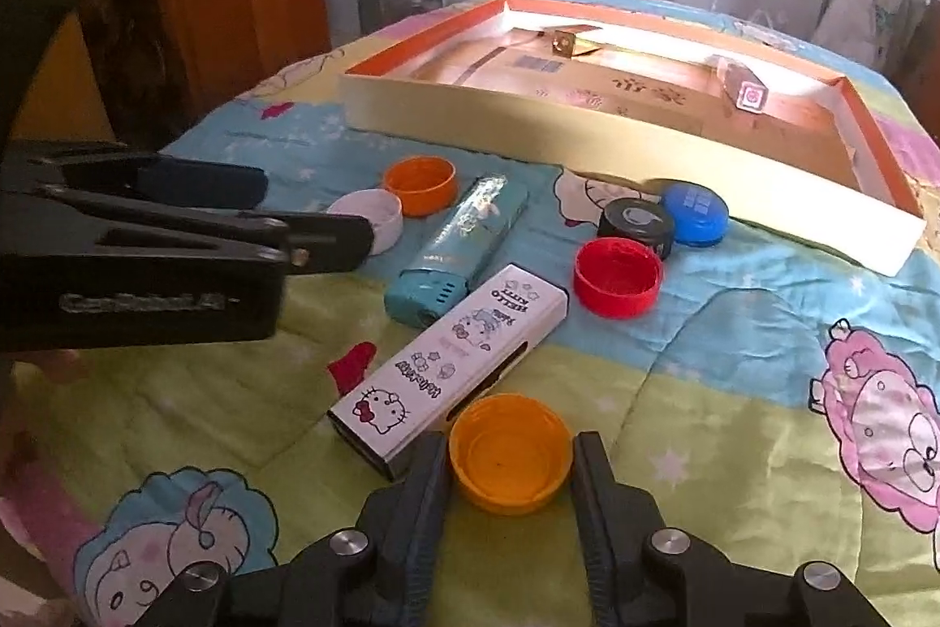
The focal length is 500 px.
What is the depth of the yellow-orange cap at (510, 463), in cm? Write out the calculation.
Actual size ≈ 3.0 cm
Edges: (510, 393), (510, 515)
Size in the image = 515 − 393 = 122 px
Distance = focal length × actual size / size in the image = 500 × 3.0 / 122 = 12.3 cm
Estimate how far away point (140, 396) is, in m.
0.134
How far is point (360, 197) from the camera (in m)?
0.193
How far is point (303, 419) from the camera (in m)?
0.135
